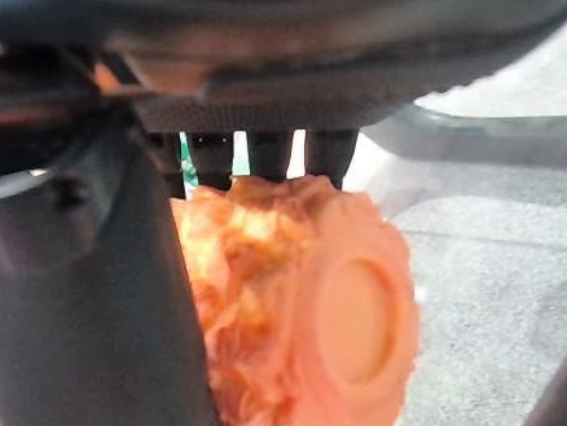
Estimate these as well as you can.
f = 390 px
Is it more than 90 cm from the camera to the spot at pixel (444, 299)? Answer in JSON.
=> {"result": false}
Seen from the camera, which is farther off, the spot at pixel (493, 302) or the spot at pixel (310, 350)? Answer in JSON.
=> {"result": "spot at pixel (493, 302)"}
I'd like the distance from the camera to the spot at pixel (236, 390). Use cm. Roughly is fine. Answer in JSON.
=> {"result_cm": 8}
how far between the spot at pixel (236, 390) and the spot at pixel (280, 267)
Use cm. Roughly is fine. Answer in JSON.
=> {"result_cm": 3}
